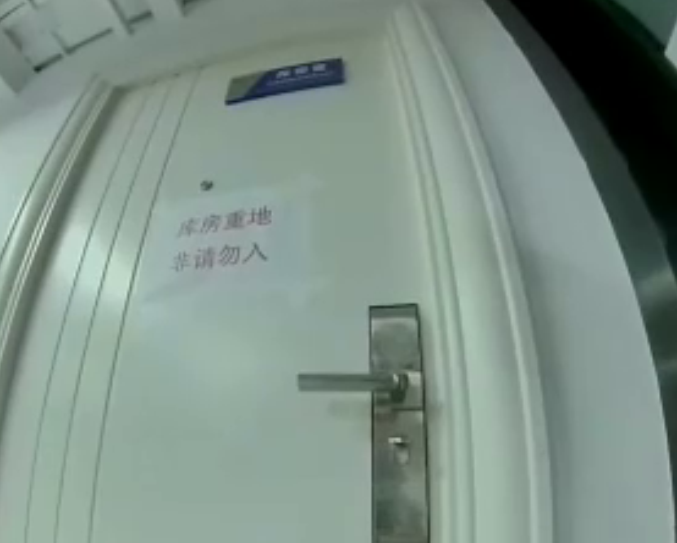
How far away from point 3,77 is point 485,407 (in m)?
2.33

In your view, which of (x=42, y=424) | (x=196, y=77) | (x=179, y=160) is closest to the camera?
(x=42, y=424)

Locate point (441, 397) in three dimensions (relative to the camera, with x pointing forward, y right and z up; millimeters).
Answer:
(442, 133, -154)

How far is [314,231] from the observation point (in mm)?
632

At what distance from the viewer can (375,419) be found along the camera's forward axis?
44.6 cm

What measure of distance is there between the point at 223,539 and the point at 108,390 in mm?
323

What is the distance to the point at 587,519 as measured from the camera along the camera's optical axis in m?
0.32

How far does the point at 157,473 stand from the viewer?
44.2 centimetres

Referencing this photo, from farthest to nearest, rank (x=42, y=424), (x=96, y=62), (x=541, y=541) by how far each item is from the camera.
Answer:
(x=96, y=62), (x=42, y=424), (x=541, y=541)

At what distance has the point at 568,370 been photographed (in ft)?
1.38

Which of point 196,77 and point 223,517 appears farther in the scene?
point 196,77

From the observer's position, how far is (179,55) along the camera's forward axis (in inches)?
42.18

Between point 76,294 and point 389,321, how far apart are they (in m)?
0.62

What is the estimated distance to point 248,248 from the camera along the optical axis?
634mm

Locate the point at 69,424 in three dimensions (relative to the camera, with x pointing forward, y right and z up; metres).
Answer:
(0.501, -0.468, -0.244)

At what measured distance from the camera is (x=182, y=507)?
1.350ft

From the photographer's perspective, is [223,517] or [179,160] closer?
[223,517]

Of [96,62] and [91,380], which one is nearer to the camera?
[91,380]

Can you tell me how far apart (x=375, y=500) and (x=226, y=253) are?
466mm

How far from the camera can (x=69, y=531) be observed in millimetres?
398

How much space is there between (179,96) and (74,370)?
0.79 metres

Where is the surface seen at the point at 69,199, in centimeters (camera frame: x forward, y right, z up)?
(82.7, -67.7, 21.9)

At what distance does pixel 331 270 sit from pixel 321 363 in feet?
0.50
